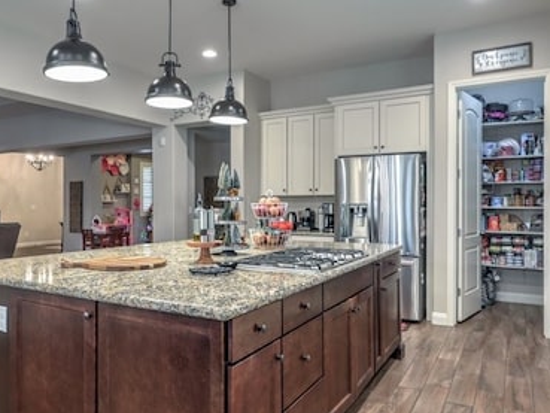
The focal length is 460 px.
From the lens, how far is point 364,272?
285 centimetres

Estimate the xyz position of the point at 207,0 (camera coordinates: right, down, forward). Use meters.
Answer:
(-0.56, -1.68, 3.74)

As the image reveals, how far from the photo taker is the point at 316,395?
212 centimetres

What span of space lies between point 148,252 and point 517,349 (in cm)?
309

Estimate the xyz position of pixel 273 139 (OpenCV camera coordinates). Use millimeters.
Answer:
(-30, -854, 5851)

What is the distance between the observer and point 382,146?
16.5ft

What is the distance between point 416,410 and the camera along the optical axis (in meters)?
2.74

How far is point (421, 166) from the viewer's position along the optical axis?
476cm

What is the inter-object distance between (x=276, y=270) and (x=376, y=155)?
122 inches

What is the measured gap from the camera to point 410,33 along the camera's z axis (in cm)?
464

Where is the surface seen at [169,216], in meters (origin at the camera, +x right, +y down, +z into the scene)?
(-1.43, 0.14, 6.08)

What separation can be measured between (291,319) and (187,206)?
453 cm

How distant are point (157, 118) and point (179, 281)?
4.38 meters

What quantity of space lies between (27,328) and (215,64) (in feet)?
13.6

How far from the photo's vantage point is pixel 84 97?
4.90 meters

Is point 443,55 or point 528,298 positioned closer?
point 443,55

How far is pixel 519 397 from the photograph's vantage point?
295 centimetres

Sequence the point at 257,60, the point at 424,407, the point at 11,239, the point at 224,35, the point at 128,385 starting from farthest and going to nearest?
the point at 11,239, the point at 257,60, the point at 224,35, the point at 424,407, the point at 128,385

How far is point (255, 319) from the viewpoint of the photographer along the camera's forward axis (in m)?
1.63

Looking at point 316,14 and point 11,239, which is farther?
point 11,239

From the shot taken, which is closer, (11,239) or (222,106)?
(222,106)

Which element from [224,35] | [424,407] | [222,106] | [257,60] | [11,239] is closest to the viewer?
[424,407]

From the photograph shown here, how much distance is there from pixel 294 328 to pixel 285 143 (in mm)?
4068
